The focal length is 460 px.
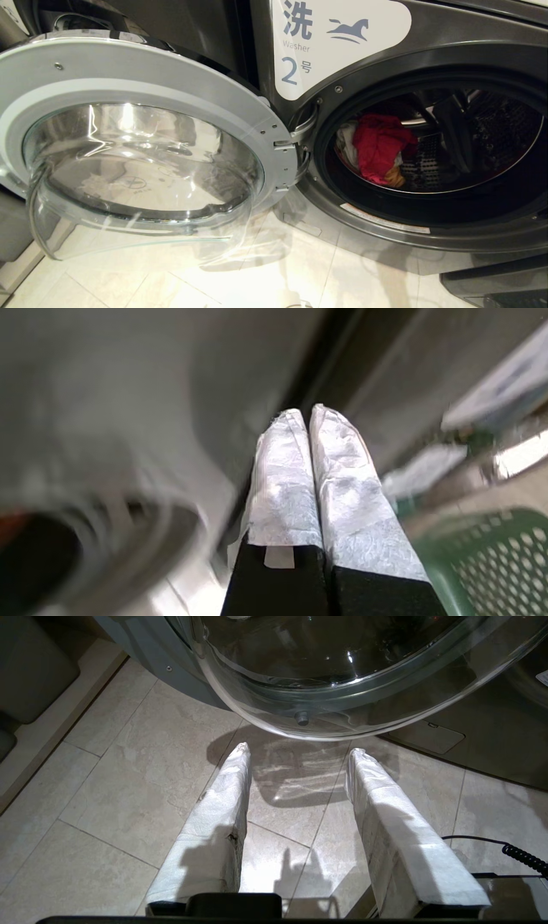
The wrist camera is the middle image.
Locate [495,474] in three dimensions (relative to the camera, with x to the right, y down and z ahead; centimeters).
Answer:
(33.3, 1.8, 70.2)

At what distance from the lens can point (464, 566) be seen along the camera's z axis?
993mm

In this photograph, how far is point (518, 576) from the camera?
34.58 inches

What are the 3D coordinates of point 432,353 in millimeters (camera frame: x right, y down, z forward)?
(79, -54, 229)

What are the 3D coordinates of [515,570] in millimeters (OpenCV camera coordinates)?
(454, 205, 882)

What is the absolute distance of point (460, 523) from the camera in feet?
2.488

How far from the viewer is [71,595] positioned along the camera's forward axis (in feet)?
1.687

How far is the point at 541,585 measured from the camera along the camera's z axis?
839mm

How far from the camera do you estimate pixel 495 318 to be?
20.8 centimetres

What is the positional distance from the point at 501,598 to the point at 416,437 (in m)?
0.746

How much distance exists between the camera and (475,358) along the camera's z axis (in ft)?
0.799

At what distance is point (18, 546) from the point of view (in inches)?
21.26

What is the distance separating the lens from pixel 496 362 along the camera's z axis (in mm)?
255
